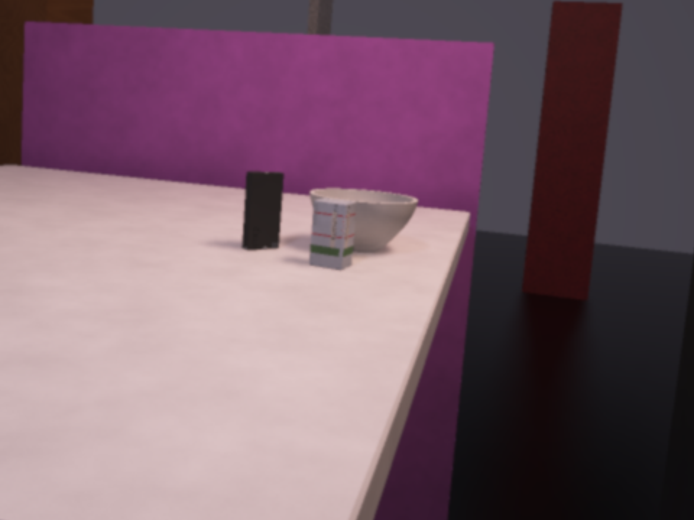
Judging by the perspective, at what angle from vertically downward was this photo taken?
78 deg.
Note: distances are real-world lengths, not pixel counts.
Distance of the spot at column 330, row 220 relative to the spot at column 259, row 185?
9.2 cm.
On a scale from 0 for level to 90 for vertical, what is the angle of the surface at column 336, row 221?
90 deg.
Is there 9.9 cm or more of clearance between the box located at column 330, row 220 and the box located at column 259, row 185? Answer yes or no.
No.
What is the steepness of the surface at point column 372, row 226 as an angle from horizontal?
59 deg.
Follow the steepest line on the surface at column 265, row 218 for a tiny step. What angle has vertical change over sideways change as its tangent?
90 deg.
